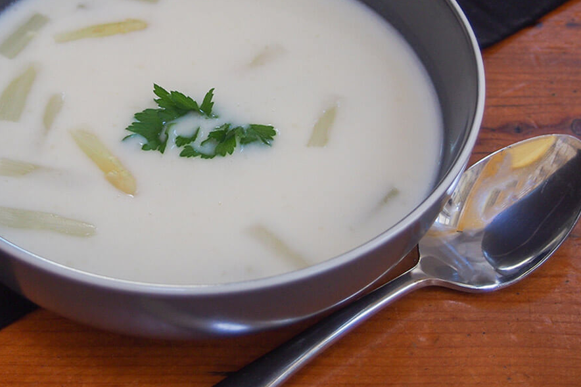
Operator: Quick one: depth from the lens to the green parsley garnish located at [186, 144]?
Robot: 0.356 metres
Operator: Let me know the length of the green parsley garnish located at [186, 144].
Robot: 0.043 metres
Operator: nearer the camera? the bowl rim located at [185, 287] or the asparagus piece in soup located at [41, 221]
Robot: The bowl rim
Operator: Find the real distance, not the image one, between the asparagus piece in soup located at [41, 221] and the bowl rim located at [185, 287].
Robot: 0.070 metres
